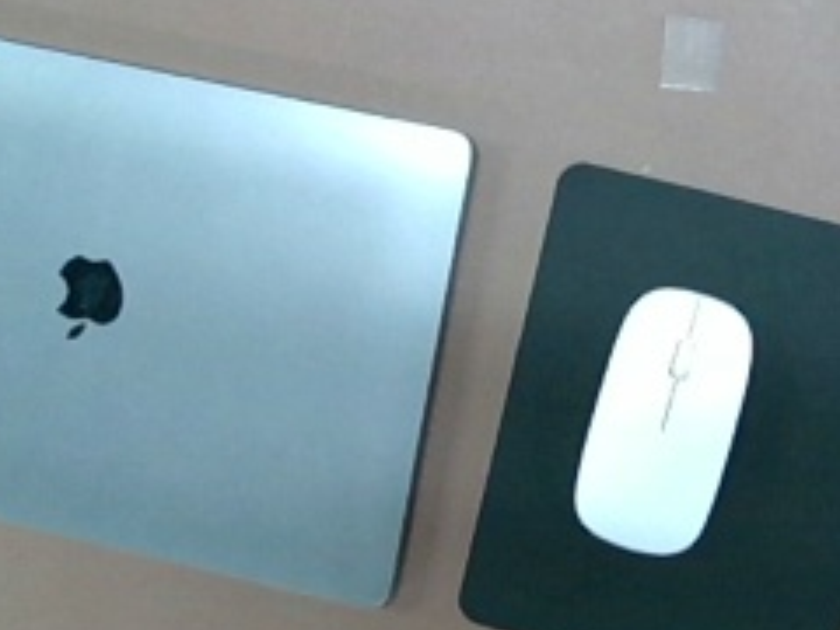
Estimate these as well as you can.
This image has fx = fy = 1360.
Hey, how wide's the mouse? 2.3 inches
If you measured the mouse with a tape, what would you get along its longest side? 4.5 inches
From this vantage point, how far off is the mouse? 22.7 inches
